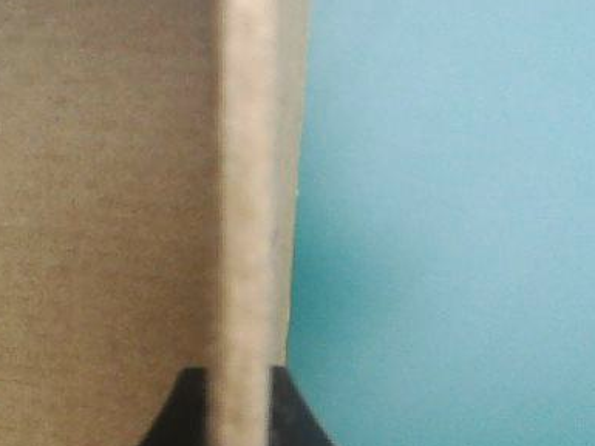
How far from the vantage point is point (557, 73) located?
0.755ft

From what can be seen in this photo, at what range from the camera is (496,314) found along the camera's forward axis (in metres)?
0.234

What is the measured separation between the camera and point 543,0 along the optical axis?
228 mm

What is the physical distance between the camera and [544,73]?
230 mm

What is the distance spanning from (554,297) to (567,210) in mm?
26

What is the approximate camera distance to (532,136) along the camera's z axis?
0.231 meters

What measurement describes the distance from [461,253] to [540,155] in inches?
1.43

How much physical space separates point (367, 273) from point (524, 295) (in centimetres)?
4.7

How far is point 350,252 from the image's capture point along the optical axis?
23.0 centimetres

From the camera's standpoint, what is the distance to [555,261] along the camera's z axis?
234mm

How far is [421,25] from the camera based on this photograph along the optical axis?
22.8cm

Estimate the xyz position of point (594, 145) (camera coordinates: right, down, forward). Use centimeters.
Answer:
(8.5, -2.2, 23.2)

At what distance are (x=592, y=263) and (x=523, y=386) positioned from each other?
4.2 centimetres

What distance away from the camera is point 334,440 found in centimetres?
23.4

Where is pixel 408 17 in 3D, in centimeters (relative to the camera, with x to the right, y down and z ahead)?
(3.2, -6.0, 22.8)

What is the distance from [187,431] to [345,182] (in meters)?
0.142

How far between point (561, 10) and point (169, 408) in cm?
17.9

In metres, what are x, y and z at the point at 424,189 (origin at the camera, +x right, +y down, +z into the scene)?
(0.037, -0.010, 0.231)
